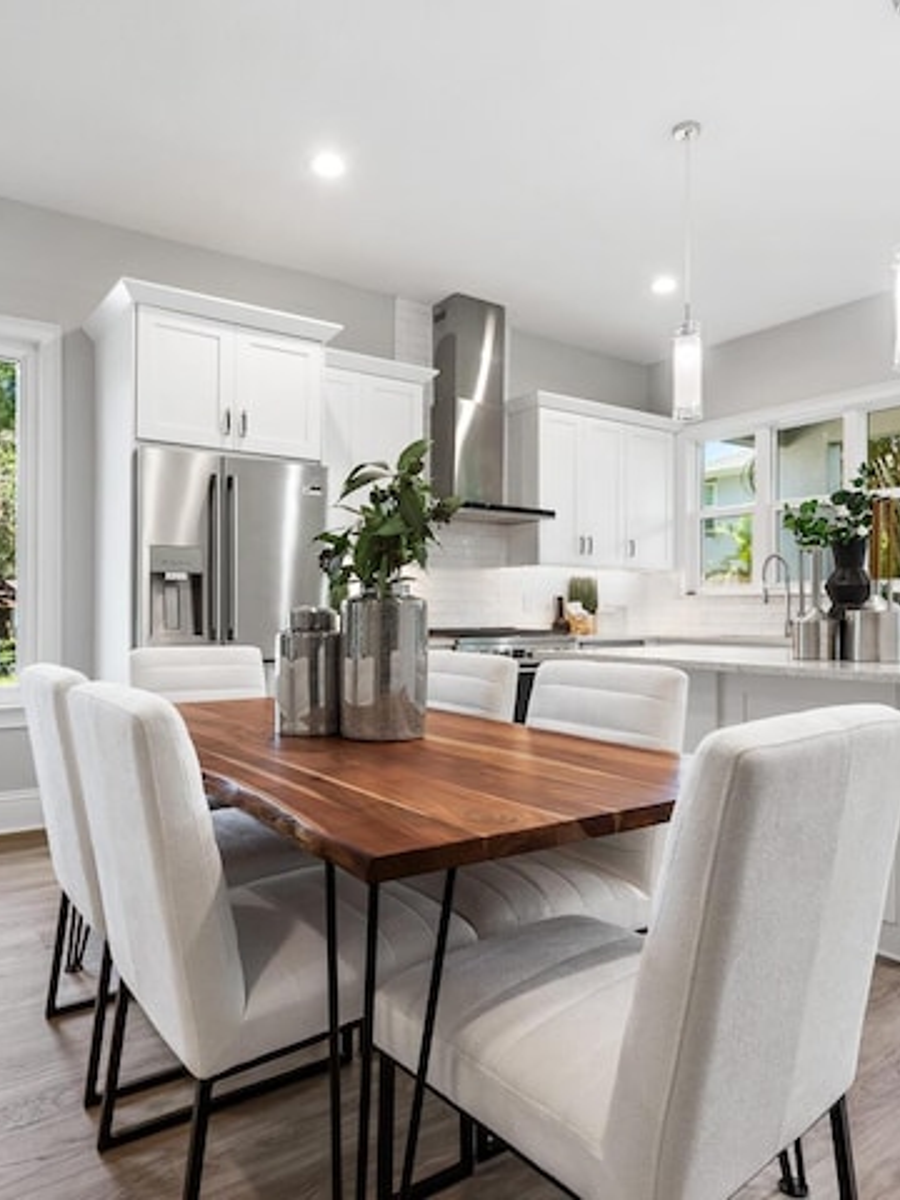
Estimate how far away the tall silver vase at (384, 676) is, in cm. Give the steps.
Opposite edges: (385, 594), (383, 742)
Real size ≈ 31.1 cm
Apparent size = sqrt((385 - 383)^2 + (742 - 594)^2) = 148 px
Focal length ≈ 840 px
Depth = focal length * real size / apparent size = 840 * 31.1 / 148 = 176.5 cm
